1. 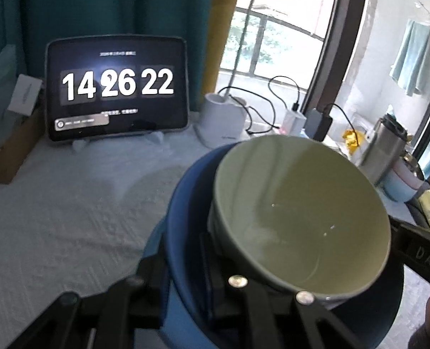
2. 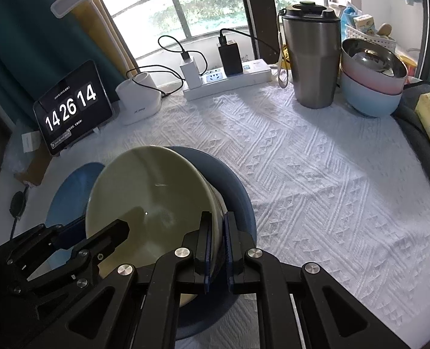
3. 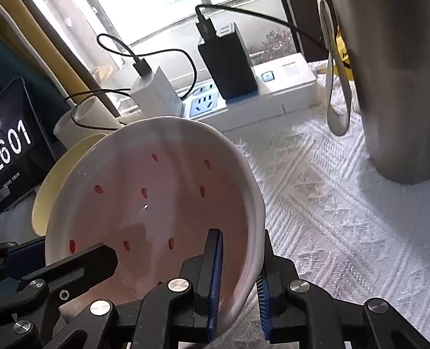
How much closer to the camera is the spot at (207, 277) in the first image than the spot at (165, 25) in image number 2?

125.8 cm

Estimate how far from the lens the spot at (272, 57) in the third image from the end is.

about 180.5 cm

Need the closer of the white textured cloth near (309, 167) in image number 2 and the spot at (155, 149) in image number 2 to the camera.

the spot at (155, 149) in image number 2

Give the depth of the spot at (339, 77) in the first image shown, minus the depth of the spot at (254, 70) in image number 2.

19.2 cm

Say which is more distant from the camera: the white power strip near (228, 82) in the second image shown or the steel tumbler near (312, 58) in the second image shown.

the white power strip

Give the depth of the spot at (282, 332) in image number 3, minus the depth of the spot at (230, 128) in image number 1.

-33.9 cm

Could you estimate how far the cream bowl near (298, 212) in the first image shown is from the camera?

about 17.4 cm

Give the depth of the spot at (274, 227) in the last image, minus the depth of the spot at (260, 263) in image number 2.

10.3 cm

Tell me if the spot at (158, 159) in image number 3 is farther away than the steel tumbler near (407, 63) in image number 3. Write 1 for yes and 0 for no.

1

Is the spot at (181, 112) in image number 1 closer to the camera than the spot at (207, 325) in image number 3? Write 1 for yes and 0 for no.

0

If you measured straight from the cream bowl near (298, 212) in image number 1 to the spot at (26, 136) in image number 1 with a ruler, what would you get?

about 36.3 cm

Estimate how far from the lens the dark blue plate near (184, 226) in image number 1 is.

about 10.8 cm

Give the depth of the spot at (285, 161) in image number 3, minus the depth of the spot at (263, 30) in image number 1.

-139.9 cm

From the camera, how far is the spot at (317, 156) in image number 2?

about 21.4 cm

